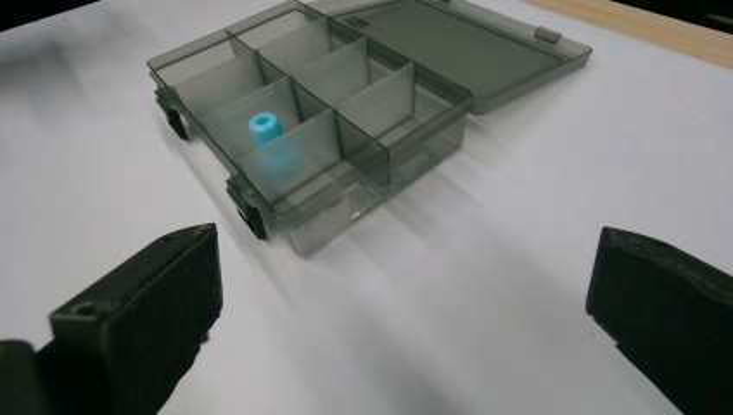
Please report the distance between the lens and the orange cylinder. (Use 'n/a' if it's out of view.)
n/a

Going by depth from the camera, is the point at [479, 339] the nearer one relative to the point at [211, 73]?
yes

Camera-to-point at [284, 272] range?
200 millimetres

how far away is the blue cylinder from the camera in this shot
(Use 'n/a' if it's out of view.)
215 millimetres

